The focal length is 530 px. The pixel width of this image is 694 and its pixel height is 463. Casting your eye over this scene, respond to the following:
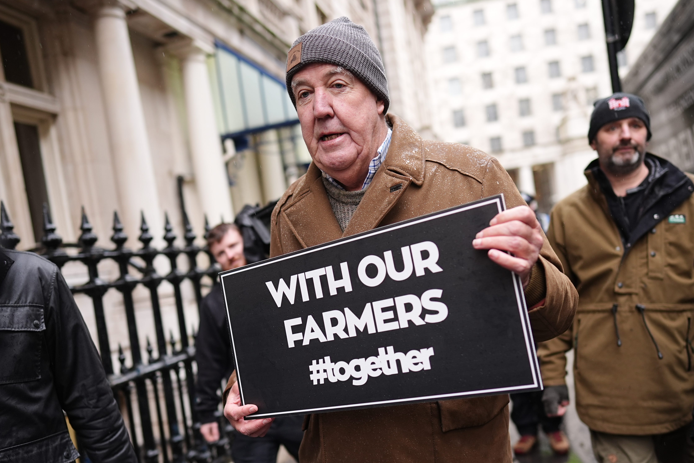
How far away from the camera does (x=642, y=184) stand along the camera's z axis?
3.05 m

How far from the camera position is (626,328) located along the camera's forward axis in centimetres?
290

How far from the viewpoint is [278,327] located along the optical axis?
178 cm

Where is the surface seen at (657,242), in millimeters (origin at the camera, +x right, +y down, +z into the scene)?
(1680, 59, 2860)

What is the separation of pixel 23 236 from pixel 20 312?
18.5 feet

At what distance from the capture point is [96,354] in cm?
239

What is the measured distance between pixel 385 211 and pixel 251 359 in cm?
70

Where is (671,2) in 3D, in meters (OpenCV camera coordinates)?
(30.98, -21.86, 50.50)

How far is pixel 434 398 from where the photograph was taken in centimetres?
152

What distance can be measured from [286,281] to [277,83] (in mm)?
12401

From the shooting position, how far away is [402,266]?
157cm

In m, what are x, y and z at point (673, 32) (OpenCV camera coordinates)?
(3.56, -2.17, 5.77)

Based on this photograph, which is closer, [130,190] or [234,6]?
[130,190]

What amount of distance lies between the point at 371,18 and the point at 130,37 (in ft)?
69.4

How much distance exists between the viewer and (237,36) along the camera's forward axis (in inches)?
448

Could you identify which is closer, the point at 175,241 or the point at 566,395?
the point at 566,395

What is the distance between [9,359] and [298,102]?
153 cm

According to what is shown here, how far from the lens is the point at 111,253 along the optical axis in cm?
350

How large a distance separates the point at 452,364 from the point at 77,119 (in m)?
8.11

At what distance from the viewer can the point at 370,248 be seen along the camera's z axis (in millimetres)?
1607

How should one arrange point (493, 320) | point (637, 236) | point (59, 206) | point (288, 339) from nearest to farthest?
point (493, 320) < point (288, 339) < point (637, 236) < point (59, 206)

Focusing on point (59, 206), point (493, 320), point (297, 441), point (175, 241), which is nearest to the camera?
point (493, 320)

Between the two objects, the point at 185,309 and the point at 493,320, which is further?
the point at 185,309
